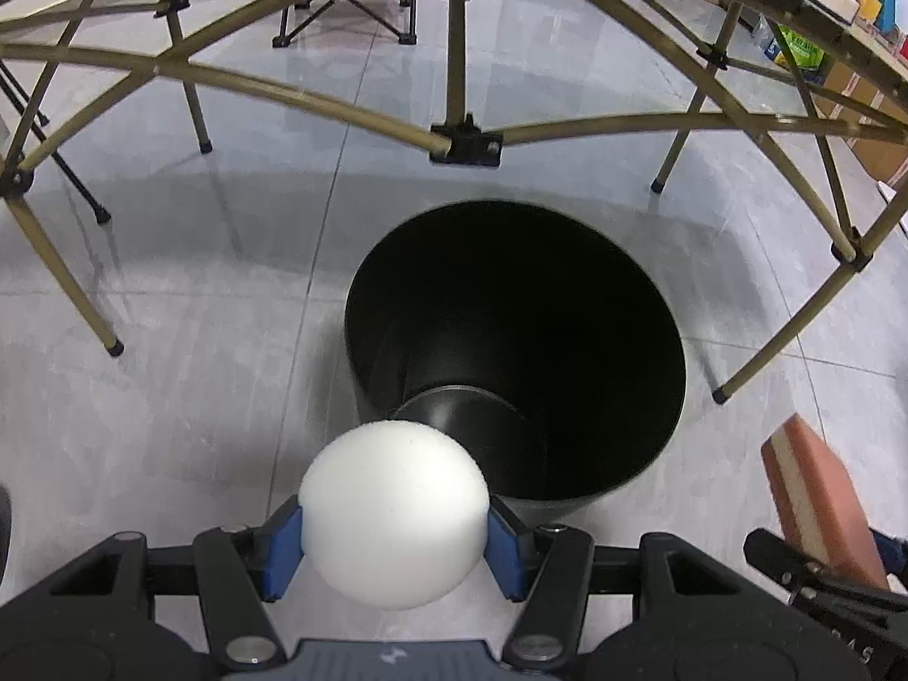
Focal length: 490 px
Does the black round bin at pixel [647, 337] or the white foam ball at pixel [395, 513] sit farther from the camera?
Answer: black round bin
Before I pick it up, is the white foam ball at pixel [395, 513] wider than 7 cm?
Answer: No.
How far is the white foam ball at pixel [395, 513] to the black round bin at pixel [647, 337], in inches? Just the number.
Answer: 10.5
